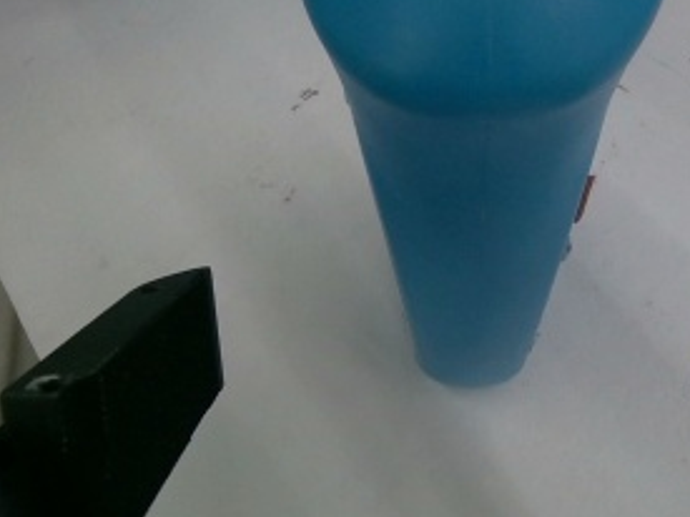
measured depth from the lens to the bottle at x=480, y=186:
3 inches
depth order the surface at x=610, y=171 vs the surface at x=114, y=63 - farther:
The surface at x=114, y=63
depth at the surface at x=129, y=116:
11 inches
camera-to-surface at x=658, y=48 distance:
10 inches
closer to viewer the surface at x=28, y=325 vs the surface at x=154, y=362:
The surface at x=154, y=362
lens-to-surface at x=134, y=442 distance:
3 inches
